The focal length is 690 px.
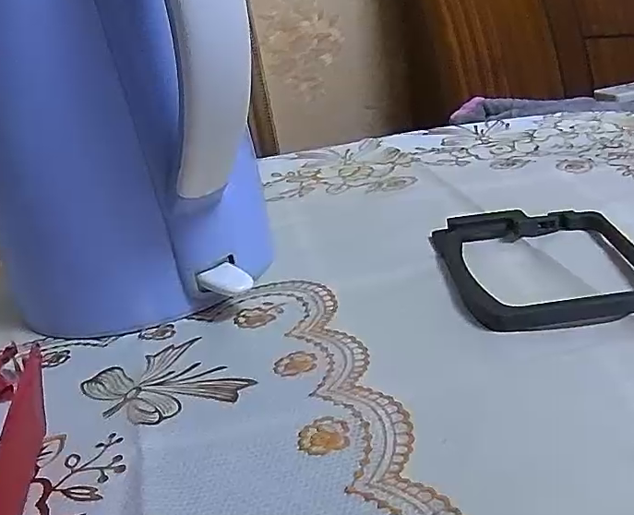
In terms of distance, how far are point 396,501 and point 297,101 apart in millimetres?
835

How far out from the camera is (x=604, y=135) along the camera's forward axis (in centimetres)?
54.0

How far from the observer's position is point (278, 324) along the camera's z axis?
1.008 ft

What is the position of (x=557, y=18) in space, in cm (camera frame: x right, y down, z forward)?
(36.4, -37.0, 96.2)

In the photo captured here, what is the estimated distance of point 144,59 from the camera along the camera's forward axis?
289 mm

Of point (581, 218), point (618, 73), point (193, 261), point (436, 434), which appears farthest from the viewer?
point (618, 73)

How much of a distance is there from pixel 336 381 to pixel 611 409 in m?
0.10

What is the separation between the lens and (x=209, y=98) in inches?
10.40

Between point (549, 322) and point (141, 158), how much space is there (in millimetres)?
188

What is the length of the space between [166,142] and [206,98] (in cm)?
4.4

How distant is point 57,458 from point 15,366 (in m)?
0.04

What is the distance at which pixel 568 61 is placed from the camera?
3.201ft

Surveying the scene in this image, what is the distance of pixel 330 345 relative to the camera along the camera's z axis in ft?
0.92

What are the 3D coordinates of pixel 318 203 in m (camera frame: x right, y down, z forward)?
(0.001, -0.036, 0.458)

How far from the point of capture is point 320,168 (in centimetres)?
53.9

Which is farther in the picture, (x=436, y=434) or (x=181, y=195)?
(x=181, y=195)

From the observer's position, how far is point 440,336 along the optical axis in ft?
0.90

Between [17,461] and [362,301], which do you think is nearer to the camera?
[17,461]

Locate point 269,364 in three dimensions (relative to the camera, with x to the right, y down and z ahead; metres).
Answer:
(-0.019, 0.043, 0.275)

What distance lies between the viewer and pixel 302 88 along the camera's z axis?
3.181 ft

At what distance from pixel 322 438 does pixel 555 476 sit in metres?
0.08

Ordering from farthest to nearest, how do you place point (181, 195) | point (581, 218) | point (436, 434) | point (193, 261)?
point (581, 218), point (193, 261), point (181, 195), point (436, 434)

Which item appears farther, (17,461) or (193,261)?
(193,261)
